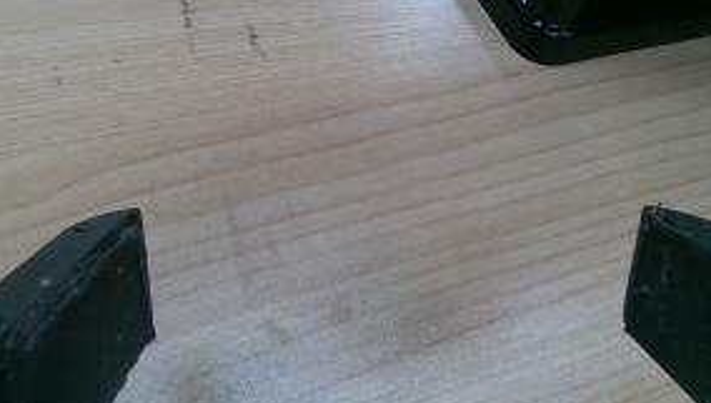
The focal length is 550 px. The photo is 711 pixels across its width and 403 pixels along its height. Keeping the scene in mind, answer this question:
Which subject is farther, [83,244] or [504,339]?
[504,339]

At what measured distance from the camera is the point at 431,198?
0.156 meters

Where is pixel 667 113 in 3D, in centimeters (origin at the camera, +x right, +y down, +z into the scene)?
(10.3, -2.9, 18.4)

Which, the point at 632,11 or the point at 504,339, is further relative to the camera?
the point at 632,11

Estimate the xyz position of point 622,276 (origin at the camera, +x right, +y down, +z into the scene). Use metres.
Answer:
(0.071, 0.020, 0.149)

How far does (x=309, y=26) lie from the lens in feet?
0.621

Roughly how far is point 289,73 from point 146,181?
0.058m

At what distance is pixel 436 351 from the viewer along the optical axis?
0.432 feet

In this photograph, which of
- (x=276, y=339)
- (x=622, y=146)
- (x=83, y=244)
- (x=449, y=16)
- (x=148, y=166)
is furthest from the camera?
(x=449, y=16)

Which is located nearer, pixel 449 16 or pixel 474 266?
pixel 474 266

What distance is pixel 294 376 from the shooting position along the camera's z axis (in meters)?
0.125

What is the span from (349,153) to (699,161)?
110 millimetres

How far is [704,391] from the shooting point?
7.9 centimetres

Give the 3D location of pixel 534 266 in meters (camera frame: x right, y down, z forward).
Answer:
(0.048, 0.017, 0.148)

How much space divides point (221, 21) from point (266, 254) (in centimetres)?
9.2

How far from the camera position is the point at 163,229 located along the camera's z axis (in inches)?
5.56

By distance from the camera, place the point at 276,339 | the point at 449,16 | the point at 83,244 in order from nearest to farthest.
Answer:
the point at 83,244
the point at 276,339
the point at 449,16

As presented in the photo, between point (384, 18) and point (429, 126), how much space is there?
2.00 inches

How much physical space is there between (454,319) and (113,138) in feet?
0.353

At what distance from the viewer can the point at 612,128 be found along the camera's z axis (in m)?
0.178

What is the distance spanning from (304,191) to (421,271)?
0.039 meters

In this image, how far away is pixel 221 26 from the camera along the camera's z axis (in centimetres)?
18.5

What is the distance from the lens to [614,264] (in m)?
0.151
